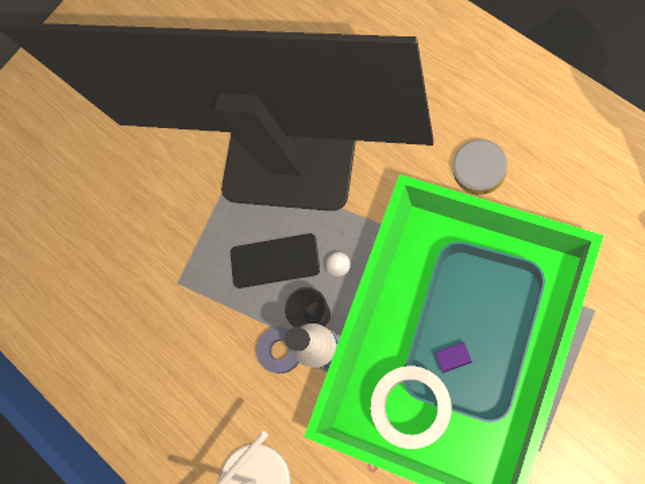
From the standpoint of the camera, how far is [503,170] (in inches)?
44.12

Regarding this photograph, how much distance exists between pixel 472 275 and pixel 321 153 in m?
0.324

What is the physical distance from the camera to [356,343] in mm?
1092

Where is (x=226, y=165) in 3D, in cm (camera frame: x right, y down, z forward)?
(-16.5, -13.2, 124.5)

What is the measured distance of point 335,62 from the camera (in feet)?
2.732

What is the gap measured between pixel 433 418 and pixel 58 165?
2.618 ft

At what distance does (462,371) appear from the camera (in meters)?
1.094

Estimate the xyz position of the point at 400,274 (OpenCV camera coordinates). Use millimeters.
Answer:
(124, 51, 1150)

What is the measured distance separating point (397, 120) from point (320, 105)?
0.351ft

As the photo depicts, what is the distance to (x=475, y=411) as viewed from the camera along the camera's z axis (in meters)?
1.078

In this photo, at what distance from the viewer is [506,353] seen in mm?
1087

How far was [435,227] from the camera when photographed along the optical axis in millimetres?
1155

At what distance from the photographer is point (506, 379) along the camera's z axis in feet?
3.538

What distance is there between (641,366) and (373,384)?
39.8 cm

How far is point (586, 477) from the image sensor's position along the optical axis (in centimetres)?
103.2

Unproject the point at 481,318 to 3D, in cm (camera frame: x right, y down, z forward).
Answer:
(24.4, 11.8, 110.6)
